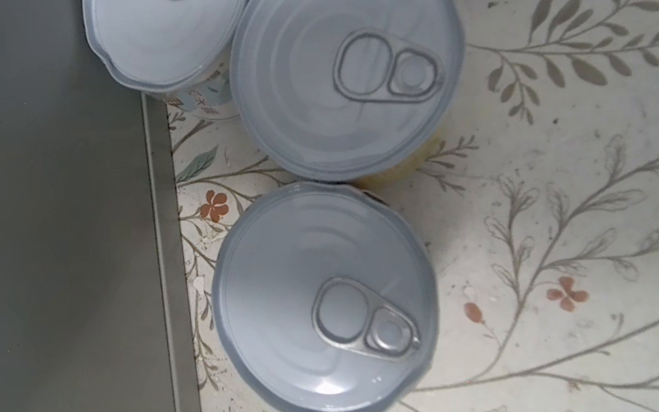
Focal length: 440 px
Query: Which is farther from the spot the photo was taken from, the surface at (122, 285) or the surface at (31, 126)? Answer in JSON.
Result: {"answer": "surface at (122, 285)"}
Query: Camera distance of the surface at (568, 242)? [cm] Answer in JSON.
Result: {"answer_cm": 19}
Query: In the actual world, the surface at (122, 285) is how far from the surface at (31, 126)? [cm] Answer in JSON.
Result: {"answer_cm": 8}
